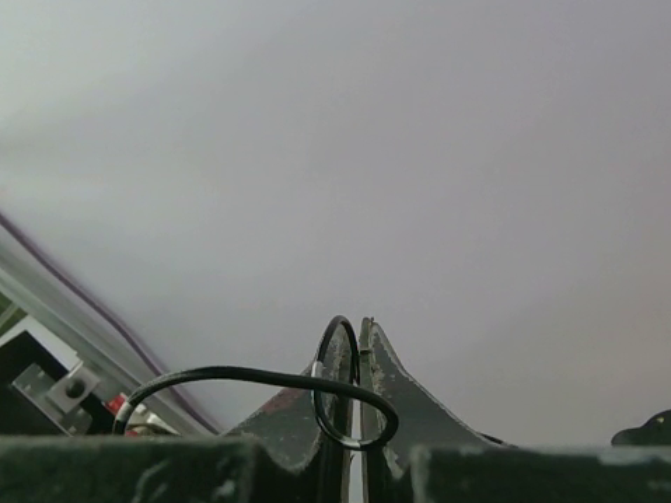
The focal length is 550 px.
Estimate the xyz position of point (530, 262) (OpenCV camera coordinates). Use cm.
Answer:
(22.7, 1.3, 62.5)

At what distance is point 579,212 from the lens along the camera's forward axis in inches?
23.32

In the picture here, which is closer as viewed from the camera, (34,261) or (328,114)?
(328,114)

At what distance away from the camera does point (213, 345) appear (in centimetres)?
74.1

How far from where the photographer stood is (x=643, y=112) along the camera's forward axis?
0.54 m

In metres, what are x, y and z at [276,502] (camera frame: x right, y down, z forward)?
(-0.004, 0.017, 0.037)

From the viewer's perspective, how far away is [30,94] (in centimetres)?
63.4

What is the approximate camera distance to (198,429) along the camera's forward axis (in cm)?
75.8

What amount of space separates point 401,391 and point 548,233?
22.27 inches

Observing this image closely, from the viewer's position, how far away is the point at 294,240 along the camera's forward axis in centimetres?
65.7

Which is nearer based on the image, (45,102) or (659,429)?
(659,429)

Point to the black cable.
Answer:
(234, 373)

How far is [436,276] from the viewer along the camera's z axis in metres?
0.65

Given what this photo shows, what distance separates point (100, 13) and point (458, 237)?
0.45 metres

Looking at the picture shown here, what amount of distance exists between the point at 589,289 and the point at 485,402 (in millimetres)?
206

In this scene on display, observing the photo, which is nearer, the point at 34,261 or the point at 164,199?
the point at 164,199

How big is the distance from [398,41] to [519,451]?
0.56m

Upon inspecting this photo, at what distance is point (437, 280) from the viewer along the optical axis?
65.2cm
